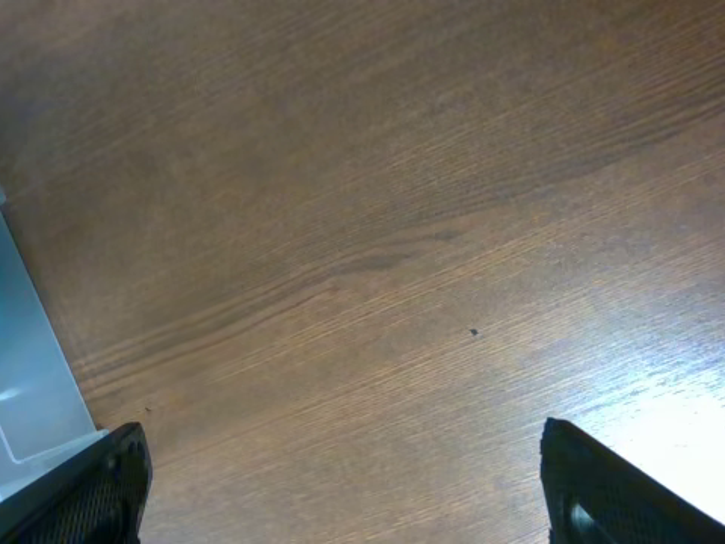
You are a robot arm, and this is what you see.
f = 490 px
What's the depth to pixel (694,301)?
35.2 cm
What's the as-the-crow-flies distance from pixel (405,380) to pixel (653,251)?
19.6 cm
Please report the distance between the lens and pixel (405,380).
36.5 cm
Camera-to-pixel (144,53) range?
37.8 cm
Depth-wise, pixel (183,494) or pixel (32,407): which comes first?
pixel (32,407)
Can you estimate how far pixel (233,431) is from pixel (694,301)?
34.6 cm
